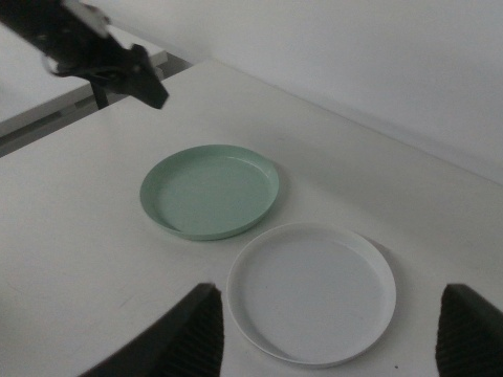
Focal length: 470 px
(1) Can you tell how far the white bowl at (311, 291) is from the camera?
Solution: 21.3 in
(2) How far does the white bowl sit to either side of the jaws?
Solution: Left 0.1 in
